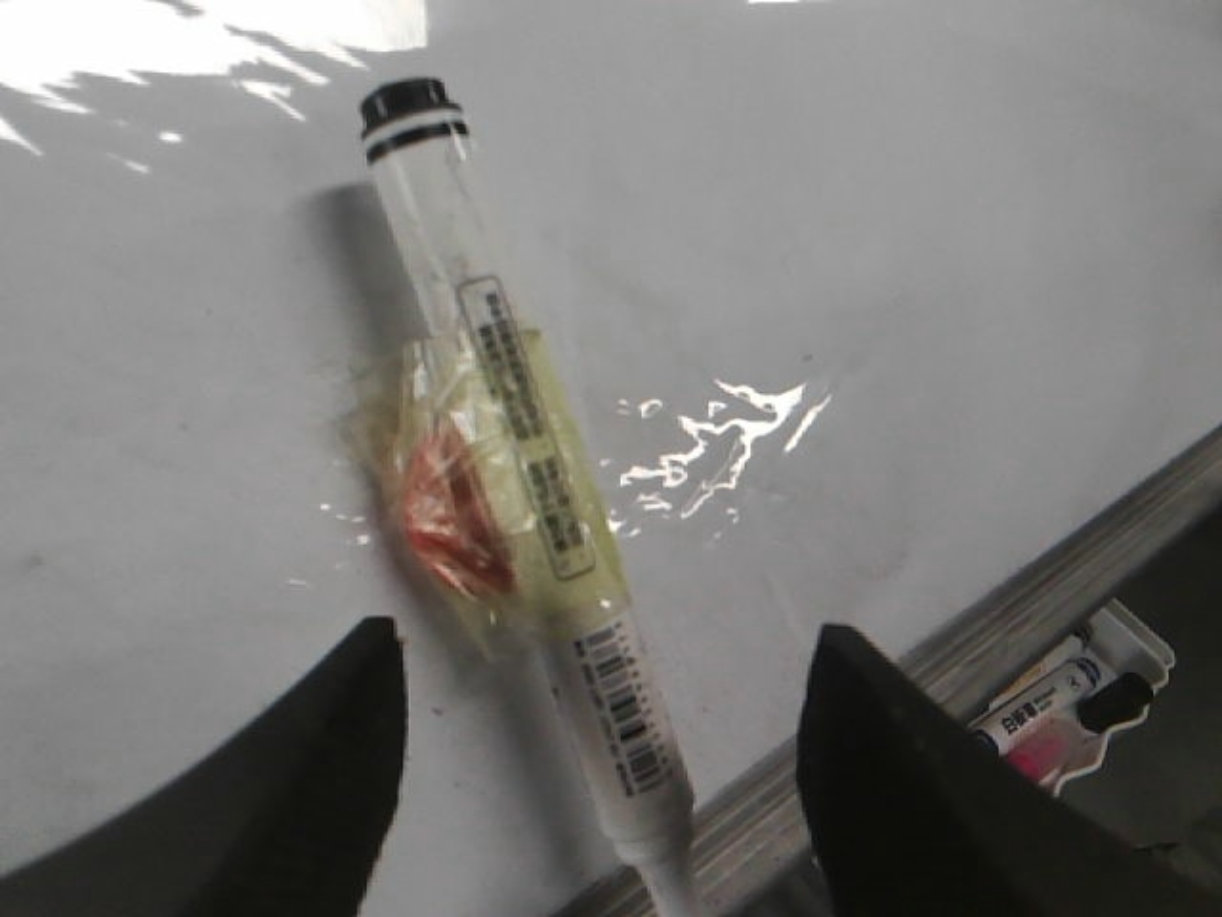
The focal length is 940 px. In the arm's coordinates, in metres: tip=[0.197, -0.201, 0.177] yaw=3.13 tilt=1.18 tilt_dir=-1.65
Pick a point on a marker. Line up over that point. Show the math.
Marker: pixel (516, 459)
Spot straight below the gripper: (579, 768)
Error right in the picture ≈ -0.015 m
Error up in the picture ≈ 0.026 m
Picture right, in the arm's axes = (cos(yaw), sin(yaw)) = (cos(3.13), sin(3.13)) = (-1.000, 0.012)
Picture up, in the arm's axes = (-sin(yaw), cos(yaw)) = (-0.012, -1.000)
Move = error right × picture right + error up × picture up = -0.015 × (-1.000, 0.012) + 0.026 × (-0.012, -1.000) = (0.015, -0.026) m
Goal = tip + move = (0.197, -0.201) + (0.015, -0.026) = (0.212, -0.227) m
Distance to move = √(0.015² + (-0.026)²) = 0.030 m
Lined up before the move (within 0.02 m)? 0.030 ≥ 0.02, so no
